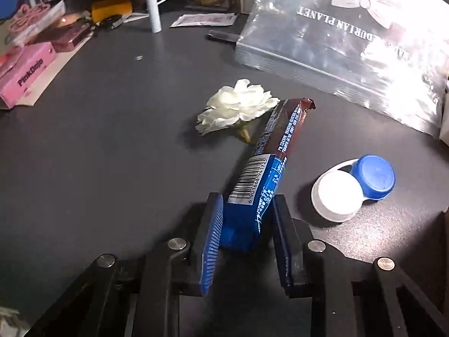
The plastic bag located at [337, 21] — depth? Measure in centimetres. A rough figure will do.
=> 20 centimetres
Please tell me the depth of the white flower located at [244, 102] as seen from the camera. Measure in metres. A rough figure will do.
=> 0.14 metres
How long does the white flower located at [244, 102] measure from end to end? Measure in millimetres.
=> 47 millimetres
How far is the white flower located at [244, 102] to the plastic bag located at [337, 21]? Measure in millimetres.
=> 142 millimetres
